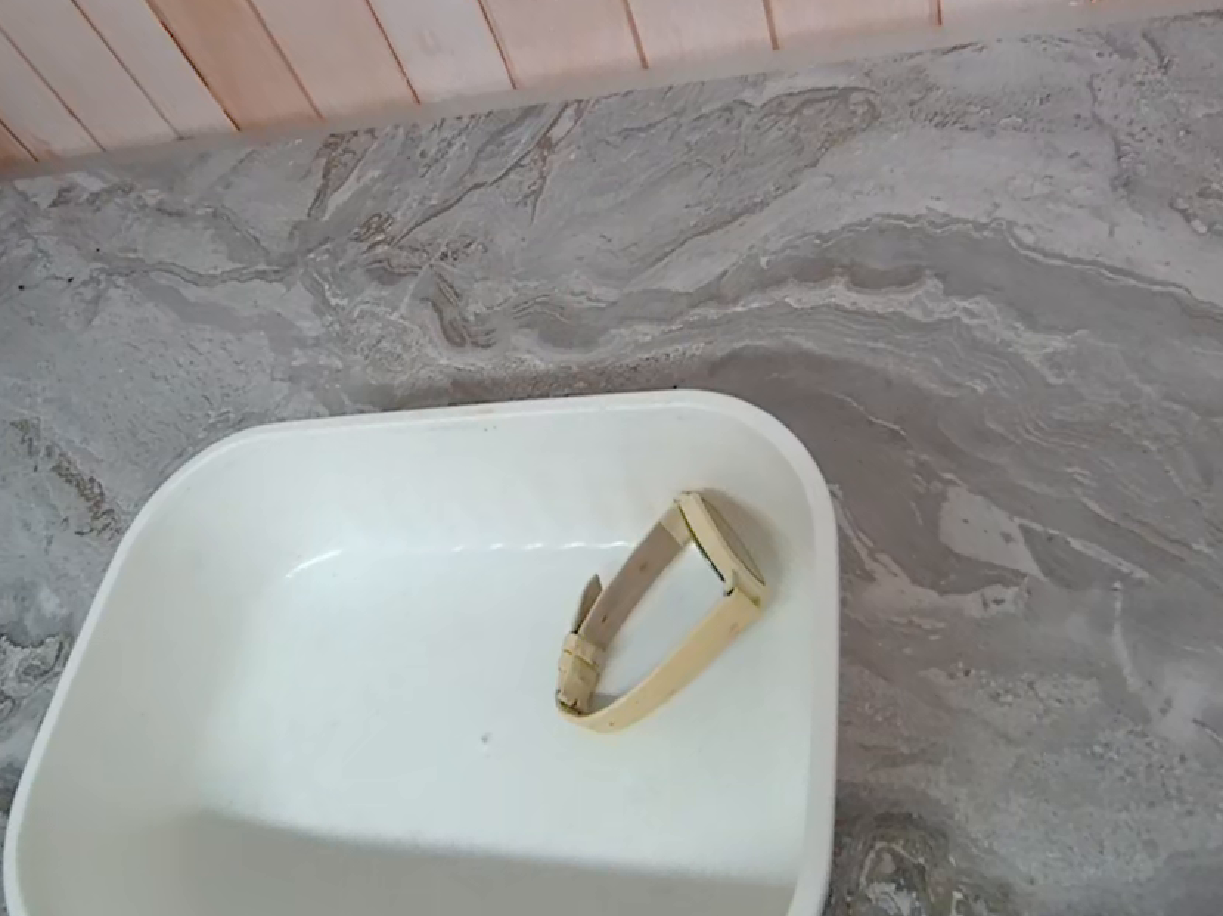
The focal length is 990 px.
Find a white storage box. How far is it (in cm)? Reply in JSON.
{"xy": [313, 786], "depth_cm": 34.3}
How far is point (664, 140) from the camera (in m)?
0.464
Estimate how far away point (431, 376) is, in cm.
43.6
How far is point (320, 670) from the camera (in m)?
0.367
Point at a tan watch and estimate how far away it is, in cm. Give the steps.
Location: (697, 528)
Edges: (559, 709), (735, 539)
Span in pixels = √((735 − 559)² + (709 − 539)²) = 245 px
Actual span ≈ 7.6 cm
Distance from the camera = focal length × actual span / span in pixels = 990 × 7.6 / 245 = 30.7 cm
